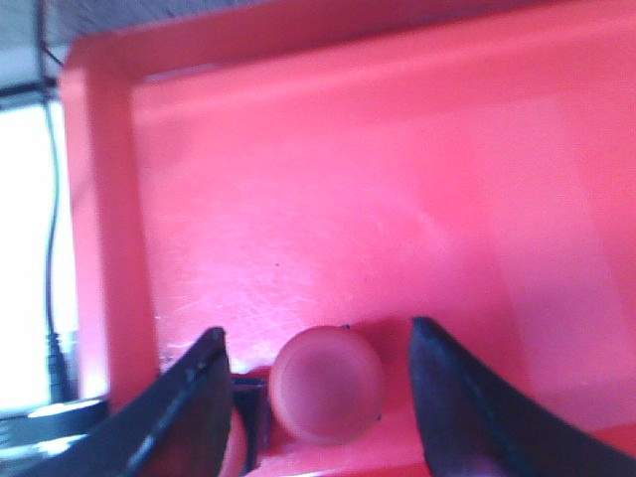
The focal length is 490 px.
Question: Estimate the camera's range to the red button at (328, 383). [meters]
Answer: It's about 0.160 meters away.

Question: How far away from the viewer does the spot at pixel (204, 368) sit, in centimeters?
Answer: I'd estimate 9.2 centimeters.

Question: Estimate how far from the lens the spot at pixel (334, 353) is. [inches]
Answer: I'd estimate 6.4 inches.

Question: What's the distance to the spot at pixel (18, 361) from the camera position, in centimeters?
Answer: 24.7 centimeters, roughly.

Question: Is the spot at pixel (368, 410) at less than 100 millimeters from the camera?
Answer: no

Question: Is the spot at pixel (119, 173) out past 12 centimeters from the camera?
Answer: yes

